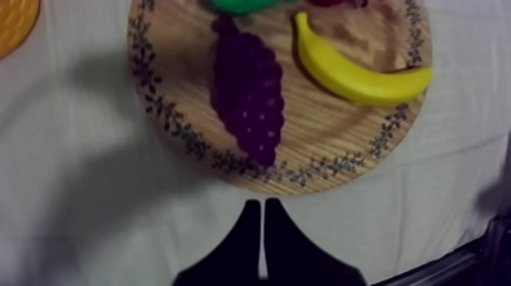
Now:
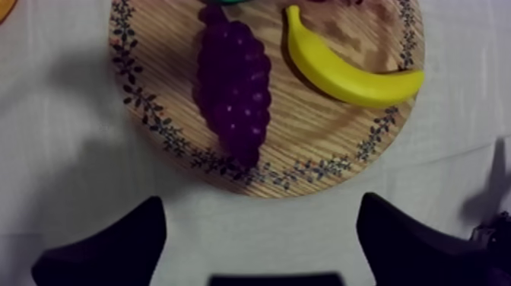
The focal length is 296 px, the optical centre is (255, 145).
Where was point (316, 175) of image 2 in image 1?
[331, 172]
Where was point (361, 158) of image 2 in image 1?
[374, 154]
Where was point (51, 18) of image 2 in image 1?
[71, 34]
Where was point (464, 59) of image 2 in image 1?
[473, 52]
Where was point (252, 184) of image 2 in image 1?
[270, 182]
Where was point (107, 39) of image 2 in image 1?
[126, 53]
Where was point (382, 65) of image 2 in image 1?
[390, 64]
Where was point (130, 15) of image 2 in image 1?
[146, 30]
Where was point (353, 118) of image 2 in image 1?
[365, 116]
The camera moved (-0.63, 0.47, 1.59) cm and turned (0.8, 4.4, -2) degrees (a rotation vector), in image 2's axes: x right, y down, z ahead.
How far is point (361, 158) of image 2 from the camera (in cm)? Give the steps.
In image 1: (374, 154)
Lens distortion: too large to triangulate
Depth by eye ≈ 29.3 cm
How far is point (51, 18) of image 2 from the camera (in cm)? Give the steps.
In image 1: (71, 34)
Lens distortion: too large to triangulate
Depth by eye ≈ 22.1 cm
